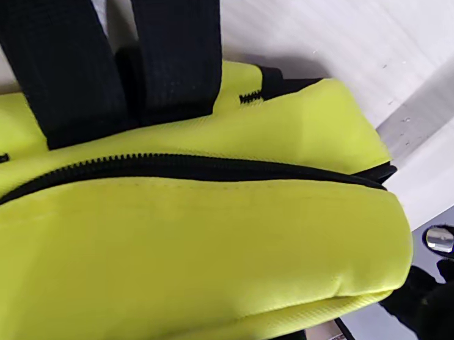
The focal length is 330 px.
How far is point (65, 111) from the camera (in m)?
0.089
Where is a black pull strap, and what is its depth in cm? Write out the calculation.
Position in the image: (42, 15)
Endpoints: (14, 73), (105, 37)
Size in the image = sqrt((105 - 14)^2 + (73 - 37)^2) = 98 px
True size ≈ 2.3 cm
Depth = focal length * true size / size in the image = 330 * 2.3 / 98 = 7.7 cm
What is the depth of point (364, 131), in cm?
14.4
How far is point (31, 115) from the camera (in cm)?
9.6
